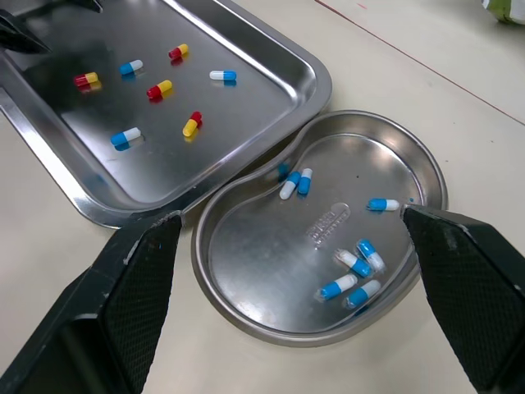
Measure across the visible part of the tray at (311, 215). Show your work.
Actual size ≈ 11.1 cm
Opposite edges: (271, 162), (385, 312)
Apparent size = sqrt((385 - 271)^2 + (312 - 162)^2) = 188 px
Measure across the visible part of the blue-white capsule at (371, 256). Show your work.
Actual size ≈ 2.3 cm
Opposite edges: (360, 240), (382, 271)
Apparent size = sqrt((382 - 360)^2 + (271 - 240)^2) = 38 px
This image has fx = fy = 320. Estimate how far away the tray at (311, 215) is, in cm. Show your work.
Depth = focal length * actual size / apparent size = 320 * 11.1 / 188 = 18.9 cm
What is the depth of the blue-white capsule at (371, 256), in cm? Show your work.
Depth = focal length * actual size / apparent size = 320 * 2.3 / 38 = 19.4 cm
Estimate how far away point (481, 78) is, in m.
0.289
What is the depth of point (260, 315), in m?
0.178
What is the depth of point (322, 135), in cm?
23.7
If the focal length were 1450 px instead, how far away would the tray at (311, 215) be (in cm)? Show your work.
Depth = focal length * actual size / apparent size = 1450 * 11.1 / 188 = 85.6 cm
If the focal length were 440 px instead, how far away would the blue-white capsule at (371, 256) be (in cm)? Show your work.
Depth = focal length * actual size / apparent size = 440 * 2.3 / 38 = 26.6 cm
